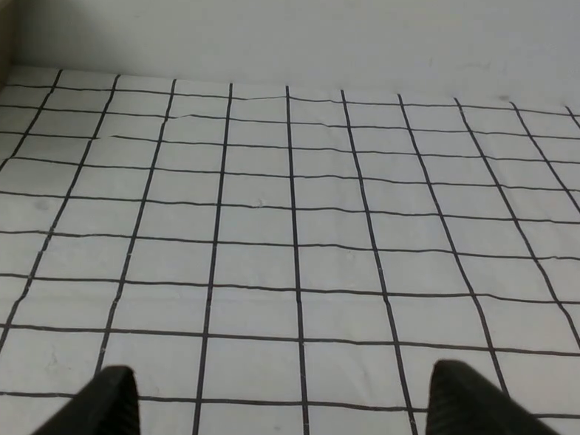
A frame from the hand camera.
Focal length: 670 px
Question: What's the depth to pixel (x=151, y=117)? Answer in centimetres.
Answer: 52.8

Question: Distance, pixel (x=439, y=181) to pixel (x=260, y=394)? Answer in centimetres.
Answer: 23.6

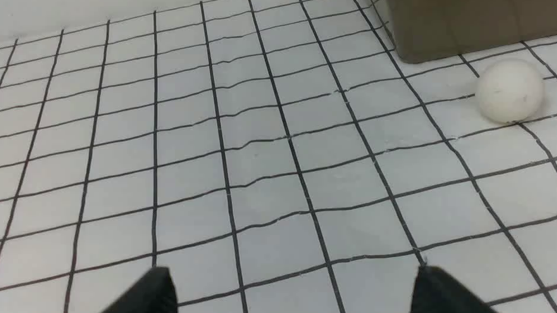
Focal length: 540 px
Question: What's the depth to pixel (x=249, y=274)? Answer in centimetres.
Answer: 29.0

Question: Distance, pixel (x=228, y=227) to pixel (x=234, y=231)? Answer in centimetres.
Answer: 0.5

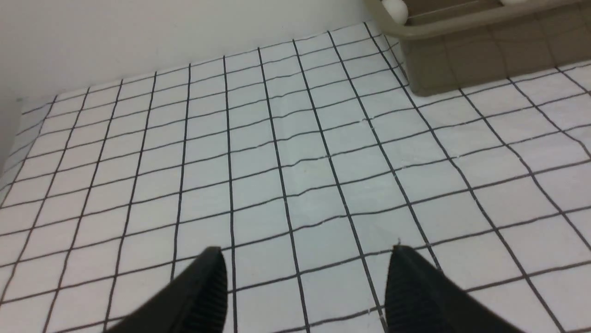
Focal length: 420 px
Question: What's the depth to pixel (x=129, y=223)? Answer in centimetres.
Answer: 37.1

Question: Distance, pixel (x=555, y=17) to pixel (x=62, y=42)? Answer in centimetres.
Answer: 55.5

